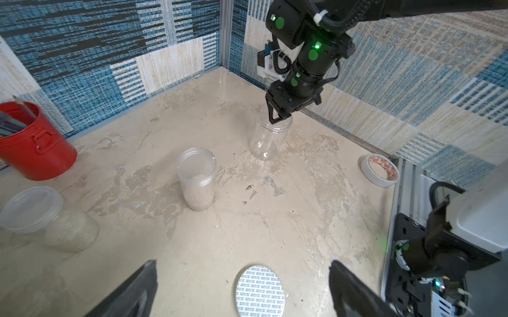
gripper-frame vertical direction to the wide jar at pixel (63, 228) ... down
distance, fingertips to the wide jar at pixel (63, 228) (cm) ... 30.6
